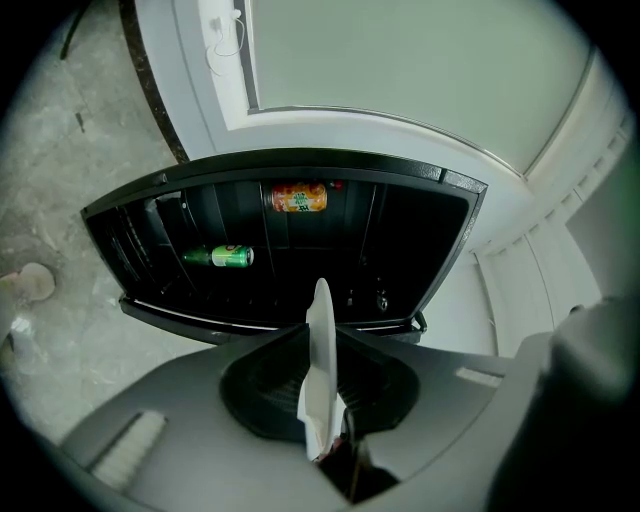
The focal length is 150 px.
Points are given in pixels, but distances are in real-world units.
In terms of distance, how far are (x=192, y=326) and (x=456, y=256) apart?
24.87 inches

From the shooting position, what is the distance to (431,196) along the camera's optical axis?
0.254 meters

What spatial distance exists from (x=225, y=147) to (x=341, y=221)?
2.020 ft

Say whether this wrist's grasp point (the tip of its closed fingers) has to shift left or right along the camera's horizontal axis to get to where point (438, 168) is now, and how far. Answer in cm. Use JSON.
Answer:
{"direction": "right", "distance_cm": 14.6}

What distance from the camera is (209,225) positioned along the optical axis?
52.5 cm

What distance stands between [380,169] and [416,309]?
33.7cm

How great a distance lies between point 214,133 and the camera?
0.474m

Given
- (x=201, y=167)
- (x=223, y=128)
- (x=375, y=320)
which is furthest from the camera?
(x=223, y=128)

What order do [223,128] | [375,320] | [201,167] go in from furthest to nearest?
1. [223,128]
2. [375,320]
3. [201,167]

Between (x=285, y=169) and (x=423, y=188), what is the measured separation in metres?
0.176

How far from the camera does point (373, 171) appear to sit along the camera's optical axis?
0.519ft

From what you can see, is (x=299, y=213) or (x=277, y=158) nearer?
(x=277, y=158)

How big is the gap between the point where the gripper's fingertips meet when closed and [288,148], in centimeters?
17.6

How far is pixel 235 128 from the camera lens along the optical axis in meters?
0.477

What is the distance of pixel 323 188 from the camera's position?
0.286m

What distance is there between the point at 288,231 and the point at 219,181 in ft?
1.240

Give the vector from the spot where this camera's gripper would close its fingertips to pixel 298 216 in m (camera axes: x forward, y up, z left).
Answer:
(0.397, 0.178, 0.082)

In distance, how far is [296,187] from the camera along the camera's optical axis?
0.915ft

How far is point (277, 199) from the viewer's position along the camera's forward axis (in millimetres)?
281

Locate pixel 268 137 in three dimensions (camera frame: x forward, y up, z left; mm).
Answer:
(505, 464, 207)

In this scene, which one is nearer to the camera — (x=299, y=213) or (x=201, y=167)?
(x=201, y=167)

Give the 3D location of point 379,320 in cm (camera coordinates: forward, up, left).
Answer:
(34.5, -16.9, -14.8)

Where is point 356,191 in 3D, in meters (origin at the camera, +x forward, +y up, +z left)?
(0.463, 0.199, -0.118)

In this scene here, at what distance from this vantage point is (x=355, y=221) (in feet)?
1.708

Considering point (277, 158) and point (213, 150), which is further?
point (213, 150)

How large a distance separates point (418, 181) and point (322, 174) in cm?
12.3

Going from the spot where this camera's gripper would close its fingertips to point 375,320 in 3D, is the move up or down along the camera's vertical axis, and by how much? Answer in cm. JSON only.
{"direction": "down", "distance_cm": 11.5}
